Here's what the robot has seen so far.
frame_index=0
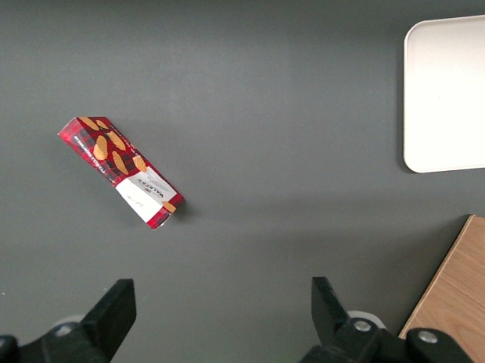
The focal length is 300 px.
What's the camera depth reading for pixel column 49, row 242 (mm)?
611
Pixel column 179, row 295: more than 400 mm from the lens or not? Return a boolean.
True
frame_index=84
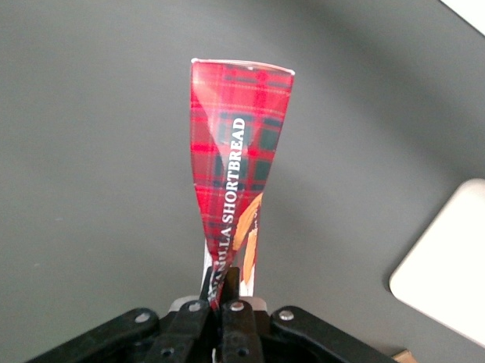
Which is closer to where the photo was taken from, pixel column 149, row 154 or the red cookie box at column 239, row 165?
red cookie box at column 239, row 165
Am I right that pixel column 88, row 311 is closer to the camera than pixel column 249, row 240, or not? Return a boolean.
False
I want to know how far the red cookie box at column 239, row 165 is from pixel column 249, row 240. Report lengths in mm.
41
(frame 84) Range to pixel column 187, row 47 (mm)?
501
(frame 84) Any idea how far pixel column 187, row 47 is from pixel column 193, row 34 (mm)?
23
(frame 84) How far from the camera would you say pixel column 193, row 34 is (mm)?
496
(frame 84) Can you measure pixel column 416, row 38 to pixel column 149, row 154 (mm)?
486
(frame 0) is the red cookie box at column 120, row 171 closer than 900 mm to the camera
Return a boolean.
True
